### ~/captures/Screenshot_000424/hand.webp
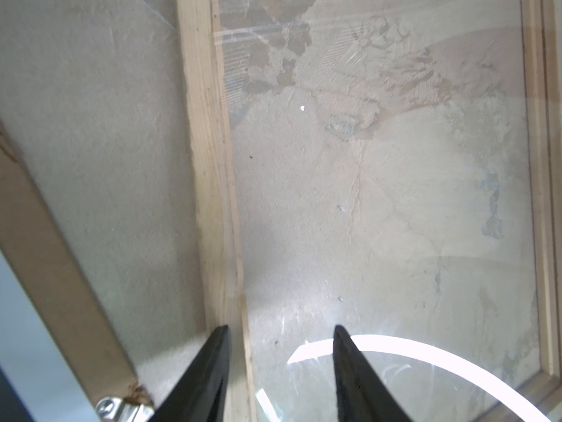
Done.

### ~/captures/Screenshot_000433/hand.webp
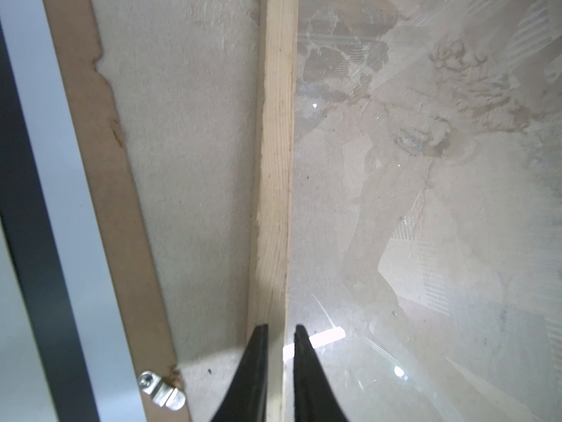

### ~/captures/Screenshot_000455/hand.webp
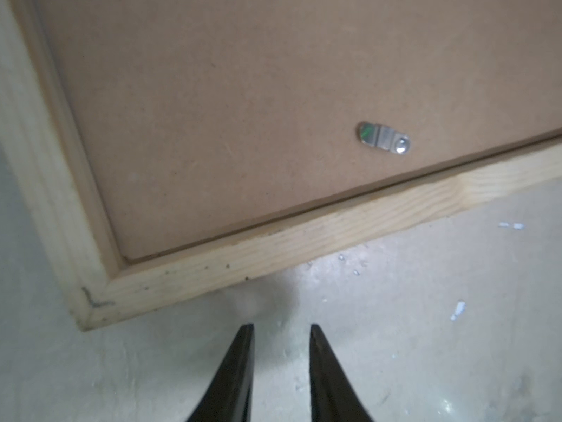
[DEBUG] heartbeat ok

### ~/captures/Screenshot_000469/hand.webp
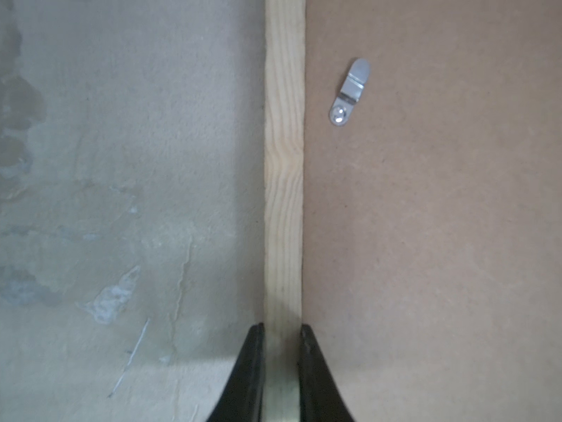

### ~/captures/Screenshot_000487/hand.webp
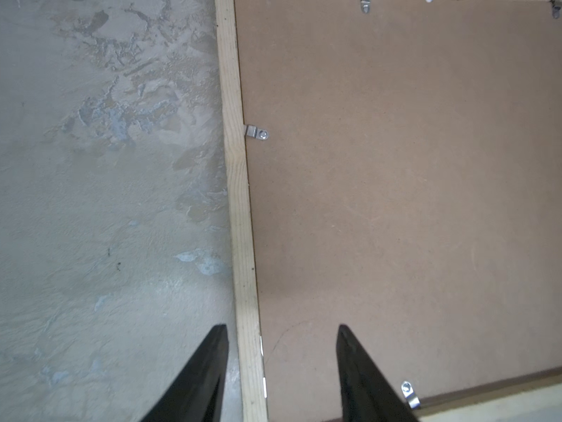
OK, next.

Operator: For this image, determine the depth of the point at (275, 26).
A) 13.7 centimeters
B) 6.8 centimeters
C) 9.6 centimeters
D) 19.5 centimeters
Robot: D) 19.5 centimeters
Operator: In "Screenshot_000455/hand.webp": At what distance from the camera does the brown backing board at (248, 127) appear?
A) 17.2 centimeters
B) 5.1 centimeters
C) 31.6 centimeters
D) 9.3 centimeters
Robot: D) 9.3 centimeters
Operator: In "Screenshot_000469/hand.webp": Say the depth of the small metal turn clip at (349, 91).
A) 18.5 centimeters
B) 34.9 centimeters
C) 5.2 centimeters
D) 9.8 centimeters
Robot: D) 9.8 centimeters
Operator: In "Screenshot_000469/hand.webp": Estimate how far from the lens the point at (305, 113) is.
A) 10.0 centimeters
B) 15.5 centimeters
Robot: A) 10.0 centimeters
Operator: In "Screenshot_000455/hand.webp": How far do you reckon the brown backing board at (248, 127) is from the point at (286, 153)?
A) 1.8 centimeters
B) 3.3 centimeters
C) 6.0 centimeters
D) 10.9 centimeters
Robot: A) 1.8 centimeters
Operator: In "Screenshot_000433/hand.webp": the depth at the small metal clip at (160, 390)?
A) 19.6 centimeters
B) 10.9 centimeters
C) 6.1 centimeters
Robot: B) 10.9 centimeters
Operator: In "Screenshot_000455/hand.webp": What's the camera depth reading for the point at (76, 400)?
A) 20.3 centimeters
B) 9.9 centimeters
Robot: B) 9.9 centimeters
